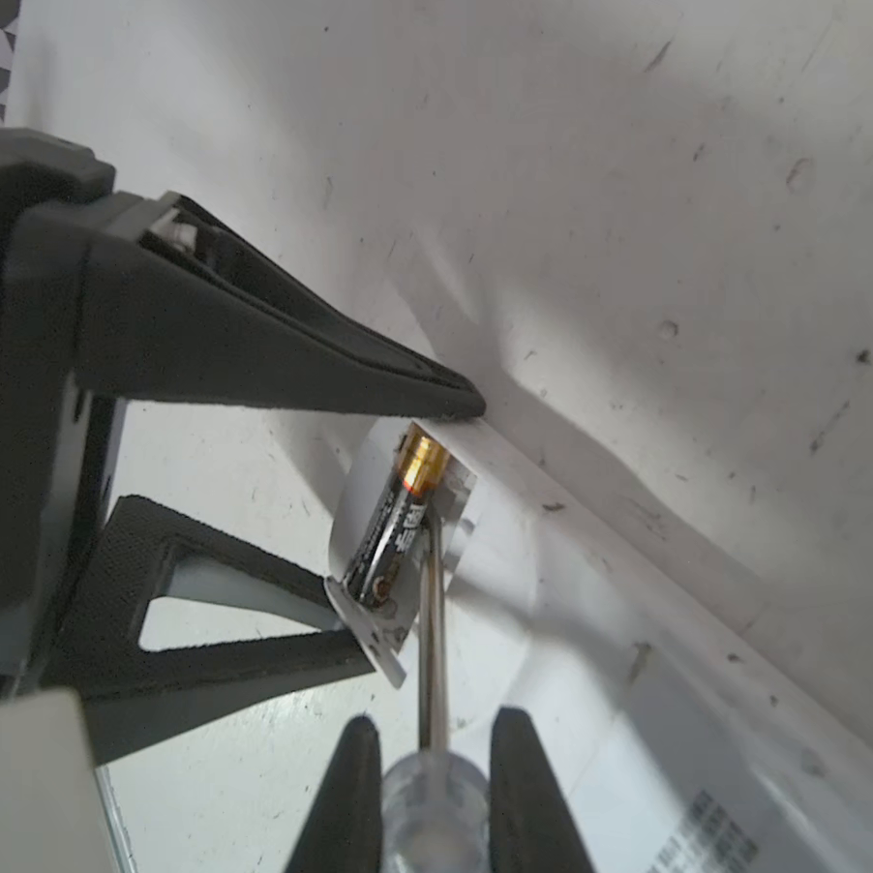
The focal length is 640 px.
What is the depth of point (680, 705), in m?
0.104
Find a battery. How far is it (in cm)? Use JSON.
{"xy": [420, 466], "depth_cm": 14.3}
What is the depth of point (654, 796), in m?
0.107
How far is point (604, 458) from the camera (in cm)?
11.9
